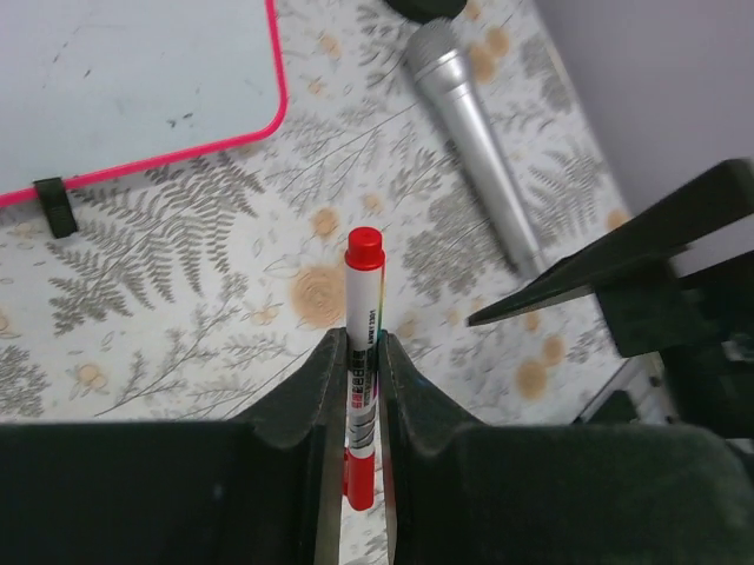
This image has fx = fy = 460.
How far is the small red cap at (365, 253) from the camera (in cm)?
12.8
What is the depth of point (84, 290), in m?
0.27
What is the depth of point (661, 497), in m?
0.03
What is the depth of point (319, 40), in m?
0.36
